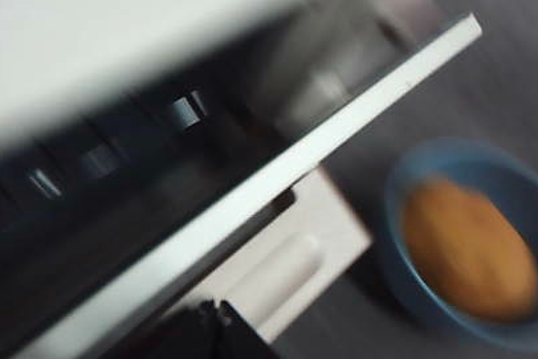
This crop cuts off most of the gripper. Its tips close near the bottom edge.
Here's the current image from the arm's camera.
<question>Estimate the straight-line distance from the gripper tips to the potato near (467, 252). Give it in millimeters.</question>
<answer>That's about 258 millimeters.</answer>
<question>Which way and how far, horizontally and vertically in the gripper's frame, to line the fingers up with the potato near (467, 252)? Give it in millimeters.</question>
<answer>To line the gripper up with the potato near (467, 252) in its own frame, it should move 141 millimeters to the right and 75 millimeters down.</answer>
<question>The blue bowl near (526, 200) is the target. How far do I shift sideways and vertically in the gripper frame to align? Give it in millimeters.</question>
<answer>The gripper should go 192 millimeters to the right and 60 millimeters down.</answer>
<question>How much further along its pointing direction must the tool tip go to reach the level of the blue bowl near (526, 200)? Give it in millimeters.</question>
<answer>245 millimeters ahead.</answer>
